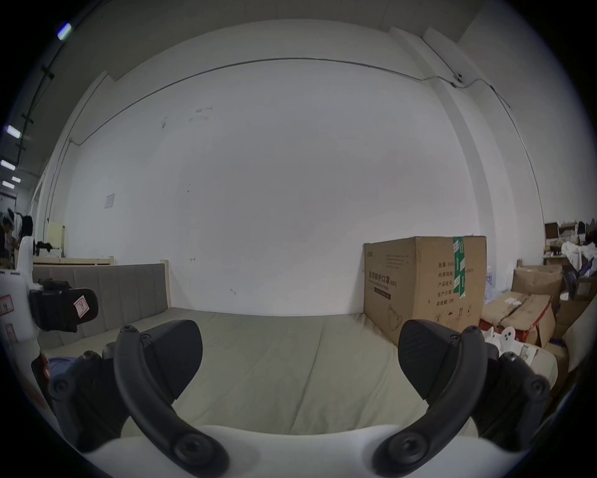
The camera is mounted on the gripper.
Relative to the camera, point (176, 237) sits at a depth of 120.2 cm.
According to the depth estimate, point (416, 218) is 119.8 cm from the camera.
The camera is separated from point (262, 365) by 55.7 cm.
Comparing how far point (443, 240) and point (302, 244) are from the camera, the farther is point (302, 244).
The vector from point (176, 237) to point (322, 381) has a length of 138.4 cm.
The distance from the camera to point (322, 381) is 46.0 cm.
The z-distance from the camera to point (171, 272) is 117.9 cm.
